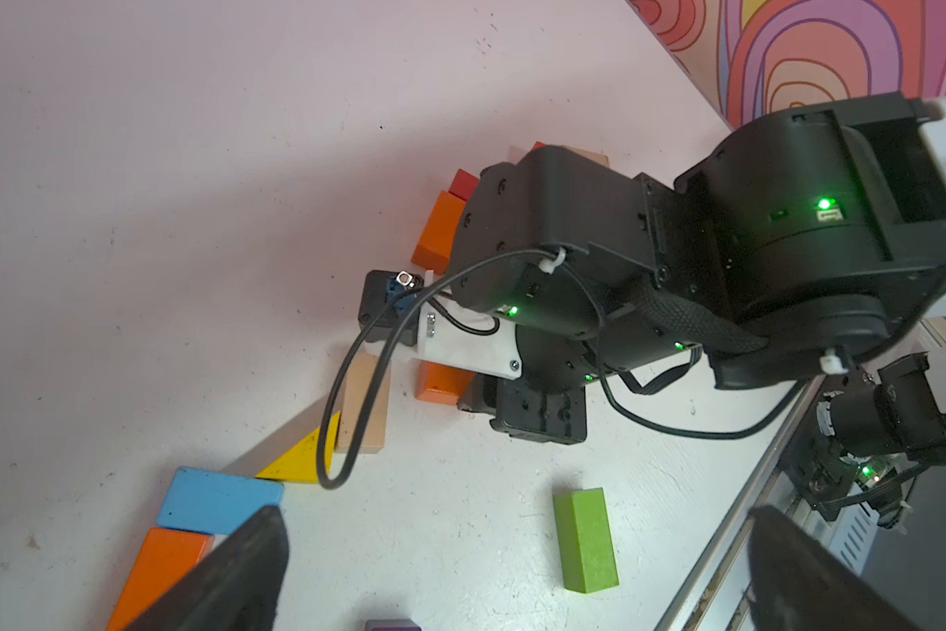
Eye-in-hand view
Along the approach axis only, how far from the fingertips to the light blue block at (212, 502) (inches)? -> 4.6 inches
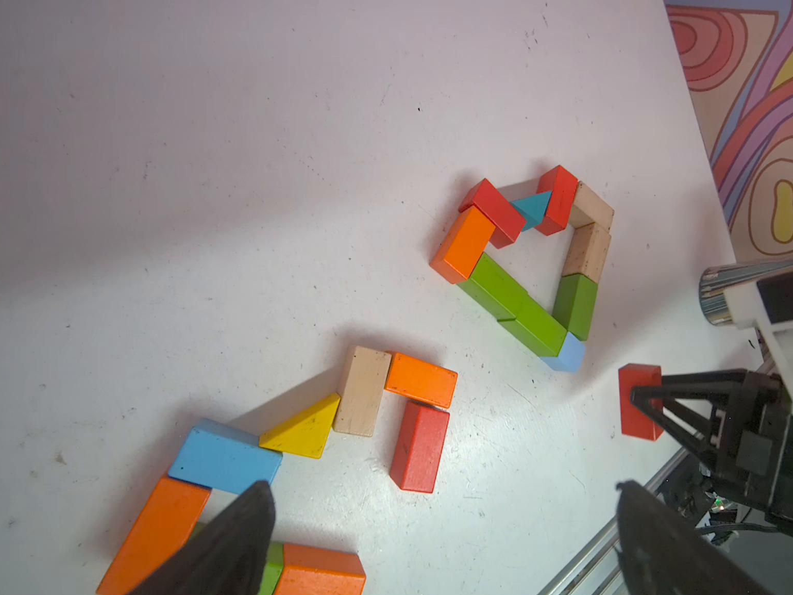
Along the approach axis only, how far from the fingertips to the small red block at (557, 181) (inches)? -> 12.5 inches
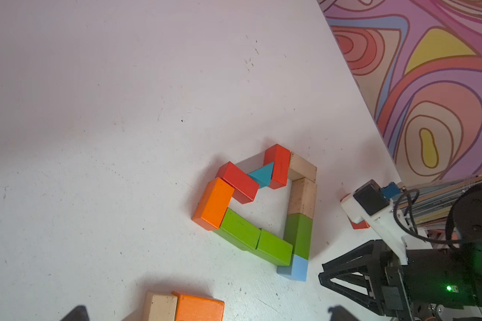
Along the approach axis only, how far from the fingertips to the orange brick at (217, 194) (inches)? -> 8.8 inches
